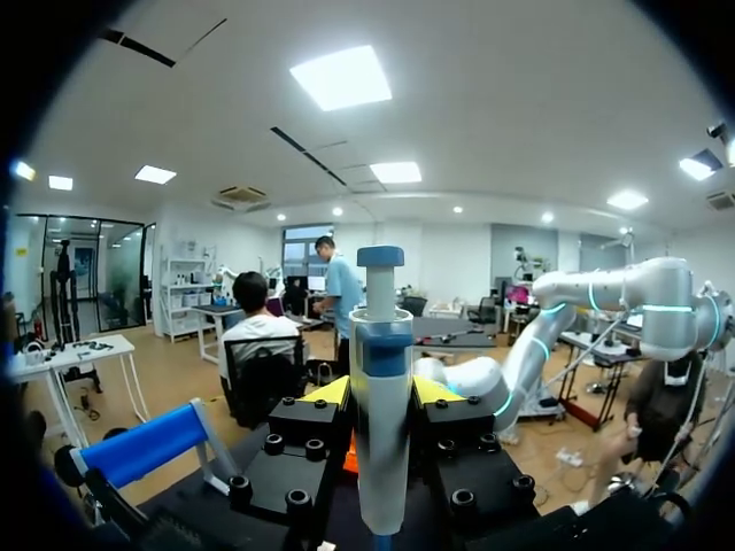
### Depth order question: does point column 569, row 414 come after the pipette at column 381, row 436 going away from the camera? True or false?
True.

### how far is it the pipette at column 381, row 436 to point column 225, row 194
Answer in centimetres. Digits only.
460

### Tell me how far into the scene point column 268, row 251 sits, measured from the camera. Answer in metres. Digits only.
5.88

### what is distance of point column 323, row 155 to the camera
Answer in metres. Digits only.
2.51

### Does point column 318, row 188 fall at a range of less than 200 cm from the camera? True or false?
False.

